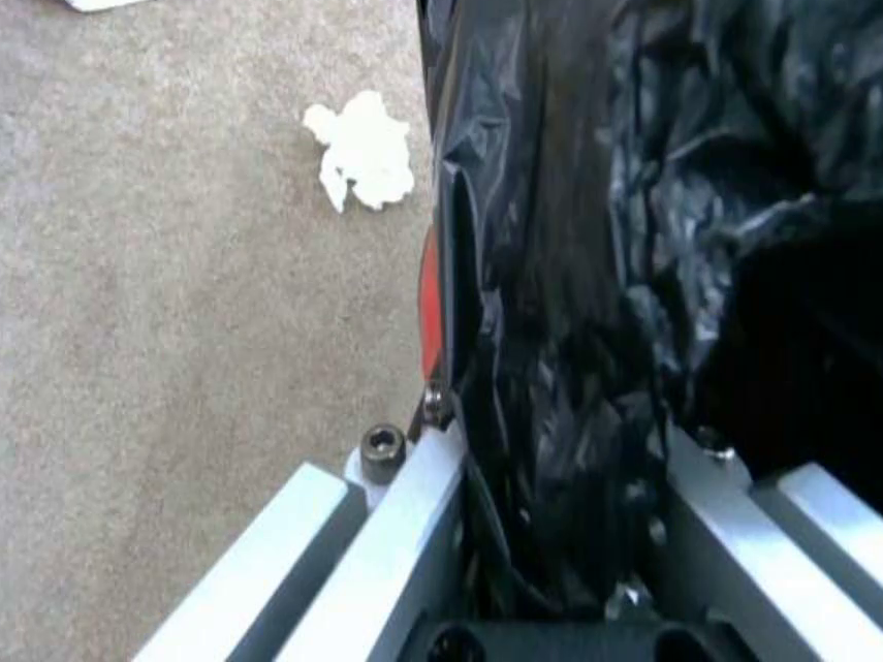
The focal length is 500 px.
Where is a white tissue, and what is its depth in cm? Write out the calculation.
Position in the image: (367, 157)
Opposite edges: (320, 165), (405, 139)
Size in pixels = sqrt((405 - 320)**2 + (165 - 139)**2) = 89 px
Real size ~ 7.2 cm
Depth = focal length * real size / size in pixels = 500 * 7.2 / 89 = 40.4 cm
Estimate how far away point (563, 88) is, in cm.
10.2
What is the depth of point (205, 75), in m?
0.40
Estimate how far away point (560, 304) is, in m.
0.10
